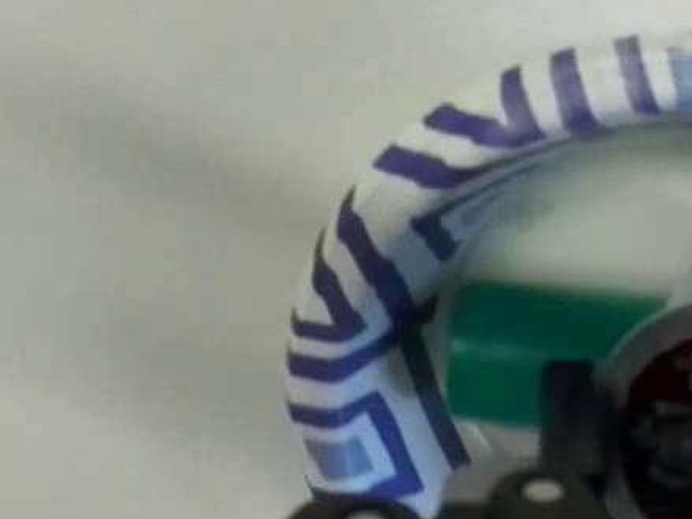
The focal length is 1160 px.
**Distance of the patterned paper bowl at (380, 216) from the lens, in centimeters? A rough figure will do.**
Looks like 20 cm.

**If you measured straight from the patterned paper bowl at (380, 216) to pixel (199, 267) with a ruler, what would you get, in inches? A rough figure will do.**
It comes to 3 in.

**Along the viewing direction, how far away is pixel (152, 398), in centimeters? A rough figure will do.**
Depth: 28 cm.

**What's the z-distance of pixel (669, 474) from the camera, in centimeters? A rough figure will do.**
It's about 16 cm away.

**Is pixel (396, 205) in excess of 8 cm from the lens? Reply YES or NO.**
YES.

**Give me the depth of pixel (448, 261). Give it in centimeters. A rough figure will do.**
About 22 cm.

